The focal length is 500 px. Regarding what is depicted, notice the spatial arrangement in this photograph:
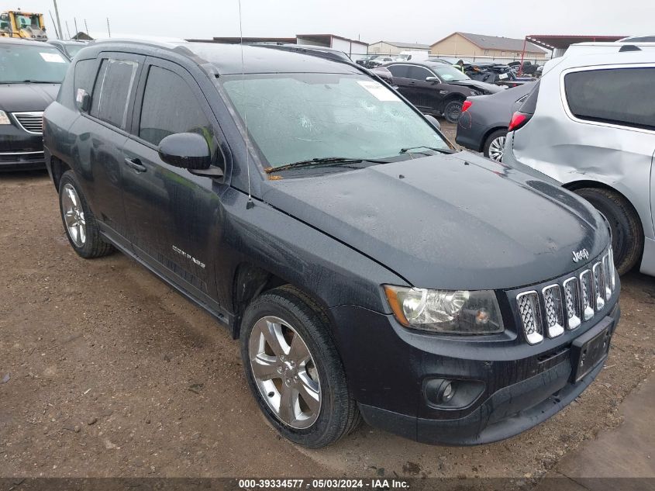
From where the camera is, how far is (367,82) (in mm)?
3525

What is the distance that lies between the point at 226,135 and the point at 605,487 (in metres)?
2.48

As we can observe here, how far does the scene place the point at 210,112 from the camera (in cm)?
269

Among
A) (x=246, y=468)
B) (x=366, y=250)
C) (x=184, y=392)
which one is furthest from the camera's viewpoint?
(x=184, y=392)

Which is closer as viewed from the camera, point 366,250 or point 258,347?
point 366,250

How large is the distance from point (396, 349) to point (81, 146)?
3.08 metres

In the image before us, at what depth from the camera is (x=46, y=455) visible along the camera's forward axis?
2418 millimetres

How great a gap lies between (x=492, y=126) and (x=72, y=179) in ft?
19.0

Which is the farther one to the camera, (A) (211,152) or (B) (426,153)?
(B) (426,153)

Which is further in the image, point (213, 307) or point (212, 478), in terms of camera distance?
point (213, 307)

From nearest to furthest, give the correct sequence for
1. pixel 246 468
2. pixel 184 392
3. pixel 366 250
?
pixel 366 250 → pixel 246 468 → pixel 184 392

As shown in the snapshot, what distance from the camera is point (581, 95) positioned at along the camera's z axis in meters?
4.28

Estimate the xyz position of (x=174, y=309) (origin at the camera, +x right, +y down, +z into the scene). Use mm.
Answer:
(-1147, 483, 3781)

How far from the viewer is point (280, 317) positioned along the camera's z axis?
2.31 m

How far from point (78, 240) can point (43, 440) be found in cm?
238

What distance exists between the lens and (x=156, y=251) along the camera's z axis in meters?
3.24

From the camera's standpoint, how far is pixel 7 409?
2717 mm

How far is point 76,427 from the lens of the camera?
2.60 metres

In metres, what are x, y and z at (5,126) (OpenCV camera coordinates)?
(-4.28, -1.57, 6.67)

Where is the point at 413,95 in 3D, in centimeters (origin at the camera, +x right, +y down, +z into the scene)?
(240, -419, 1403)

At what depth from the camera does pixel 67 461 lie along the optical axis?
2391 millimetres

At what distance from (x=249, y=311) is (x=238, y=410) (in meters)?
0.62

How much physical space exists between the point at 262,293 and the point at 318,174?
2.19 ft
